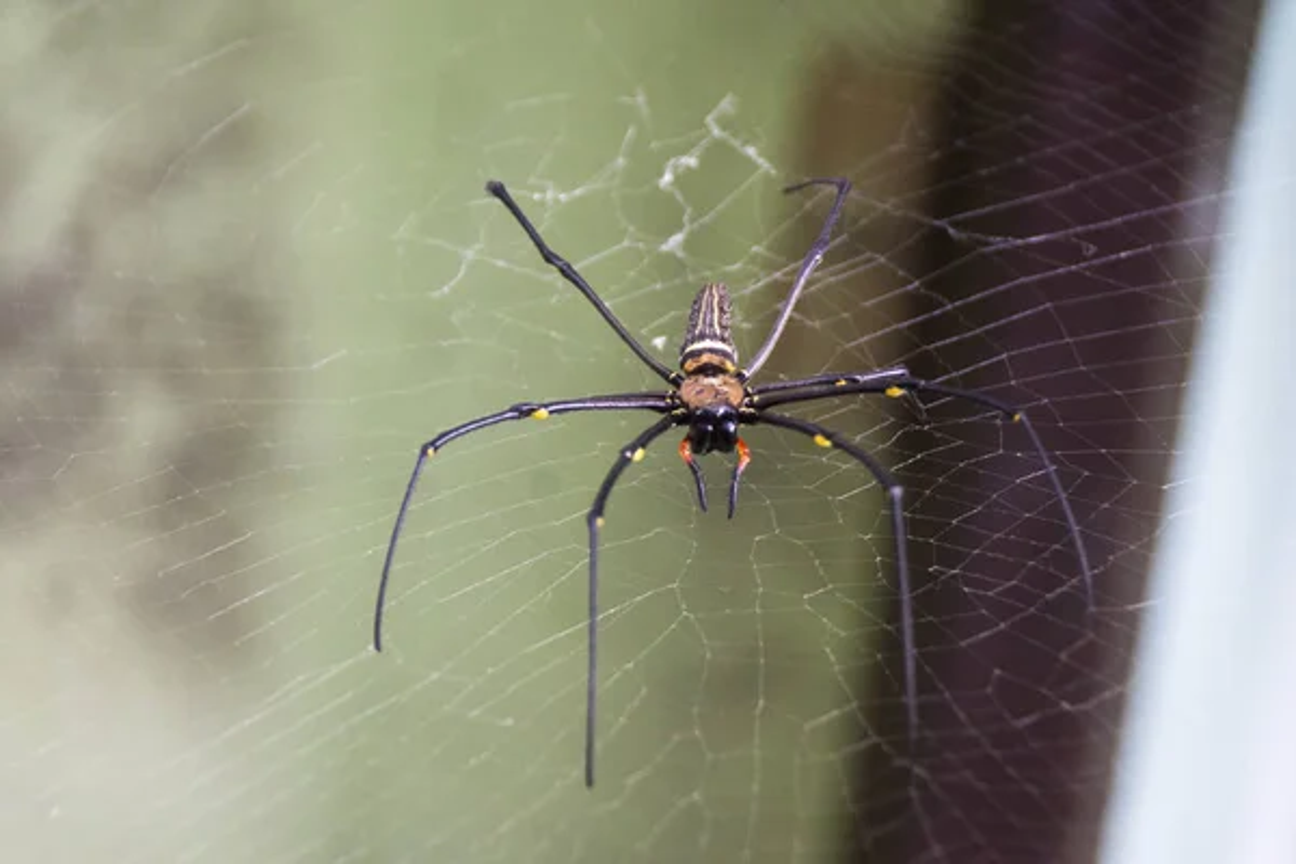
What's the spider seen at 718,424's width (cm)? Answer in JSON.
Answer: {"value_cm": 13.3}
